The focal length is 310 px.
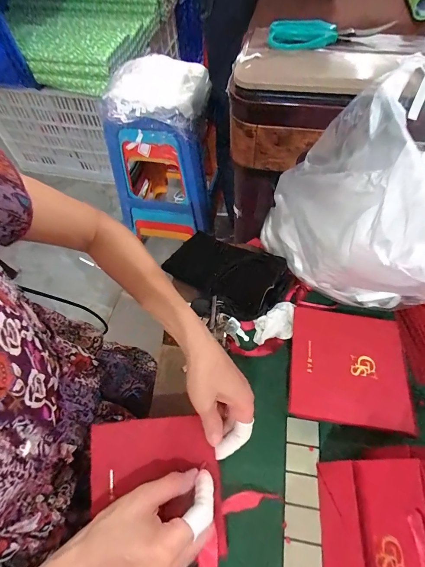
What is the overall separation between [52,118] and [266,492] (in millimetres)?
1452

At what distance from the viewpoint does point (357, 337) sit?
0.40m

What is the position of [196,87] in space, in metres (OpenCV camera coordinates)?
(-0.044, -0.531, 0.827)

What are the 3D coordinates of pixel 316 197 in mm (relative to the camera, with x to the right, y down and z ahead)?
(130, -109, 384)

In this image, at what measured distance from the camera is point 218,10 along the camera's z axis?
30.62 inches

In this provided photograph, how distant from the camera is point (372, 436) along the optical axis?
37.4 cm

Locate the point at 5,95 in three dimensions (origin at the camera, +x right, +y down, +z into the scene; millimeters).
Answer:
(-806, -732, 1188)

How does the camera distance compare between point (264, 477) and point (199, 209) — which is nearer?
point (264, 477)

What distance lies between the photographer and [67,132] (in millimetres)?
1279

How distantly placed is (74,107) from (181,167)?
0.61 m

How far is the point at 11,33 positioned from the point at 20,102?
0.731 ft

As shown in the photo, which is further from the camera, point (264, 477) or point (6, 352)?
point (264, 477)

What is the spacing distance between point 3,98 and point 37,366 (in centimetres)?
137.7

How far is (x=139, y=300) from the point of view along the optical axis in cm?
37.7

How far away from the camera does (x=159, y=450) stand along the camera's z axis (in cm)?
34.2

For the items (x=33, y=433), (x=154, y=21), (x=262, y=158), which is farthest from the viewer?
(x=154, y=21)

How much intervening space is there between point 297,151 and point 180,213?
2.139 feet

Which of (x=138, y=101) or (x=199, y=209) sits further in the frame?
(x=199, y=209)

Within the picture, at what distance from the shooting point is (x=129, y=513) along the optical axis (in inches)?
10.83

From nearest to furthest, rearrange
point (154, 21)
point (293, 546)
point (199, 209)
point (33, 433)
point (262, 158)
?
point (33, 433)
point (293, 546)
point (262, 158)
point (199, 209)
point (154, 21)

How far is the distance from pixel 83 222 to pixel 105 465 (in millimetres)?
286

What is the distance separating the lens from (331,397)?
368mm

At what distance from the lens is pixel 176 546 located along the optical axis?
10.05 inches
